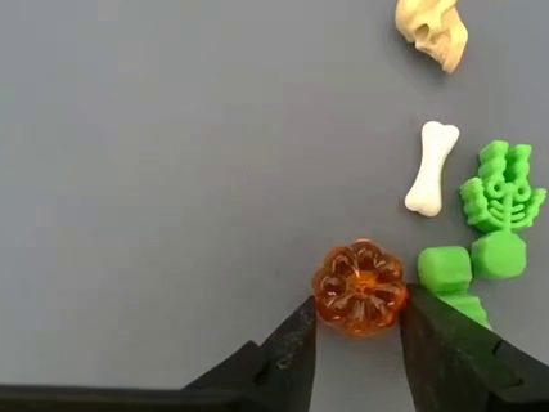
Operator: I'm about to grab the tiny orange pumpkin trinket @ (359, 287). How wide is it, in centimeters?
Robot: 2.1 cm
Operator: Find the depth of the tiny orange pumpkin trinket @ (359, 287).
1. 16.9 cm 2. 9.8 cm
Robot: 2
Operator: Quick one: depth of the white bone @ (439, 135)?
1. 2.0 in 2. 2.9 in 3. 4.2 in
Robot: 3
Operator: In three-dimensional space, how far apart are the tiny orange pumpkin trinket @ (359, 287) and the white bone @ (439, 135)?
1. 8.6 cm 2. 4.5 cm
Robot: 2
